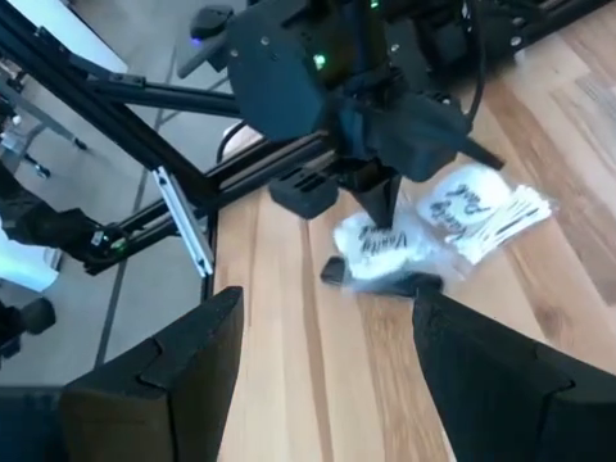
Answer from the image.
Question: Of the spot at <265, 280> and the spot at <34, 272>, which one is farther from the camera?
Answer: spot at <34, 272>

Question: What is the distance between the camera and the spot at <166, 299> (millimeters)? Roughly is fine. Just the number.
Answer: 1895

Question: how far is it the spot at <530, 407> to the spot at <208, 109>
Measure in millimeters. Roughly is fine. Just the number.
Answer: 465

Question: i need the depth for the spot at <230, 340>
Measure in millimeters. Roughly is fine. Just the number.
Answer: 89

